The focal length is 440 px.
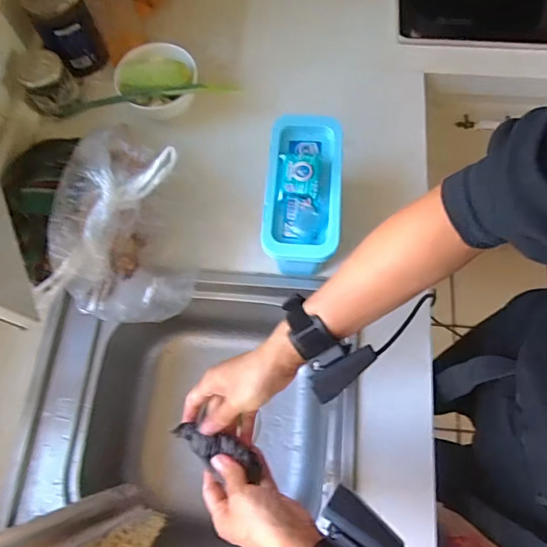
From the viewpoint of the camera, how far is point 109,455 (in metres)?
0.639

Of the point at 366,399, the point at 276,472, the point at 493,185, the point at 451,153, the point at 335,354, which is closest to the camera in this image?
the point at 493,185

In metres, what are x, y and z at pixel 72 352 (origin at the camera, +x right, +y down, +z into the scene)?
(-0.262, 0.104, 0.580)

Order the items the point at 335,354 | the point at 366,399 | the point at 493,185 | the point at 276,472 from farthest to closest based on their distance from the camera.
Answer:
the point at 276,472, the point at 366,399, the point at 335,354, the point at 493,185

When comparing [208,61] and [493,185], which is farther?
[208,61]

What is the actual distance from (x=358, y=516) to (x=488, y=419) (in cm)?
23.8

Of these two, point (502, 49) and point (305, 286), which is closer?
point (305, 286)

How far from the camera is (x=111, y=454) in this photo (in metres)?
0.641

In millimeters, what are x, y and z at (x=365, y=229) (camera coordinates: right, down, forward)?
(122, -58, 592)

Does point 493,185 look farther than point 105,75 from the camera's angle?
No

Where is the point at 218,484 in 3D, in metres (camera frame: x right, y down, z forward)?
(-0.056, 0.215, 0.452)

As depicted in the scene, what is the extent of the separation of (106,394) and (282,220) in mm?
395

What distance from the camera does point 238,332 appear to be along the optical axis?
72.3cm

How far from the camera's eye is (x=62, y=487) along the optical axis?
1.721 ft

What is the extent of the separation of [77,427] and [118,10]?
0.578 m

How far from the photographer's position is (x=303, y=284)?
586 mm

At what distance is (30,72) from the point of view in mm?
620

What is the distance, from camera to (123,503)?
28.3 centimetres

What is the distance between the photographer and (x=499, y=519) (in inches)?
16.46

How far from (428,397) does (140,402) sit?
427 millimetres

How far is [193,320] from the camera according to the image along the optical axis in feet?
2.350

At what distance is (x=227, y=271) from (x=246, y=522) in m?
0.310

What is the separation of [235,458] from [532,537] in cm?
27.1
